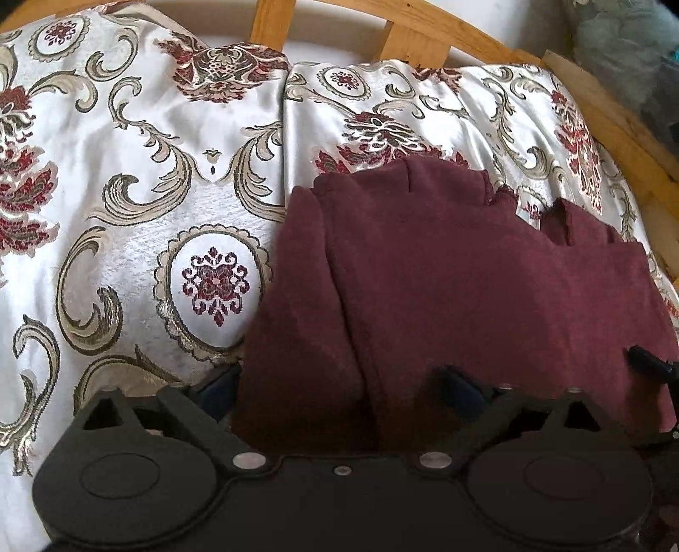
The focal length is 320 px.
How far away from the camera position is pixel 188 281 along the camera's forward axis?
0.500 feet

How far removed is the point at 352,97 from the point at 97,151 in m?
0.262

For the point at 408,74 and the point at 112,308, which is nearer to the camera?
the point at 112,308

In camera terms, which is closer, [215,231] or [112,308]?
[112,308]

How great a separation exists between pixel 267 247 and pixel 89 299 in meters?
0.106

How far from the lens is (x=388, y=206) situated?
209mm

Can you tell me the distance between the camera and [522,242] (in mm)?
217

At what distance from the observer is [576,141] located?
0.344 m

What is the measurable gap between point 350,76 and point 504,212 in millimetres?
249

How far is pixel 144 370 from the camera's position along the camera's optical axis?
0.410ft

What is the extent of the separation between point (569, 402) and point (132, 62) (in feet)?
1.283

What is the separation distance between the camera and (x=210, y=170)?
20.4 centimetres

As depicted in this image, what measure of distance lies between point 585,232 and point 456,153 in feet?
0.589

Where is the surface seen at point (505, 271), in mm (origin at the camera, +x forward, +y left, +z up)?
(191, -107, 14)

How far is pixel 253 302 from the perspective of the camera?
160 millimetres

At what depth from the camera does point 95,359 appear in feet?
0.383

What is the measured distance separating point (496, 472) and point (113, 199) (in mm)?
227

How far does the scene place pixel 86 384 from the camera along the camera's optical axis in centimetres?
11.0

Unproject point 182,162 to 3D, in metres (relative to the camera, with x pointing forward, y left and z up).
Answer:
(0.195, 0.116, 0.094)

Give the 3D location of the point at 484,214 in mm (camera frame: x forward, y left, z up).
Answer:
(228, -111, 62)

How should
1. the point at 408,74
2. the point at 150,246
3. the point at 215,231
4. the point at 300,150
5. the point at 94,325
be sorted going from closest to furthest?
1. the point at 94,325
2. the point at 150,246
3. the point at 215,231
4. the point at 300,150
5. the point at 408,74

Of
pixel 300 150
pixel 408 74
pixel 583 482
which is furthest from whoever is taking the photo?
pixel 408 74

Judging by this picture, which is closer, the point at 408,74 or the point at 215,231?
the point at 215,231
